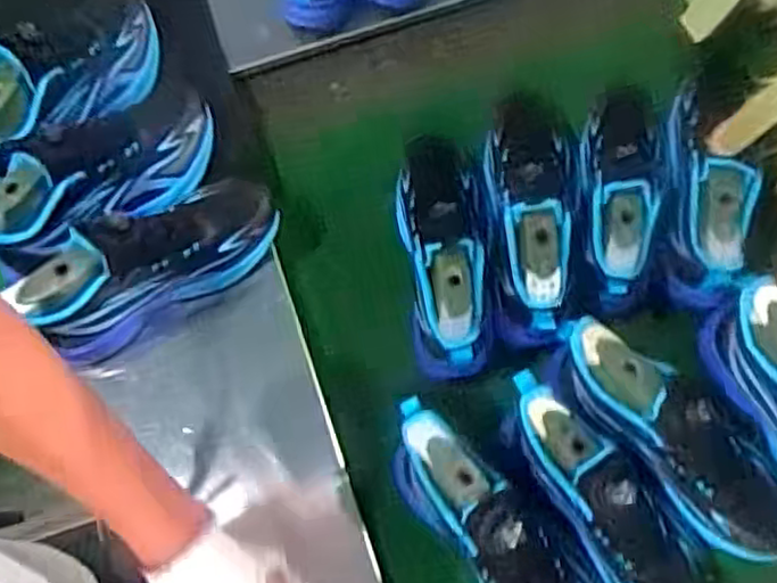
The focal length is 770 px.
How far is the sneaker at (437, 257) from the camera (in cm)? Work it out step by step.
Edge pixels: (426, 135), (464, 377)
Actual span parallel to the image plane ≈ 24.0 cm
Apparent span = √((464 − 426)² + (377 − 135)²) = 245 px
Distance from the camera = focal length × actual span ÷ apparent span = 770 × 24.0 ÷ 245 = 75.4 cm
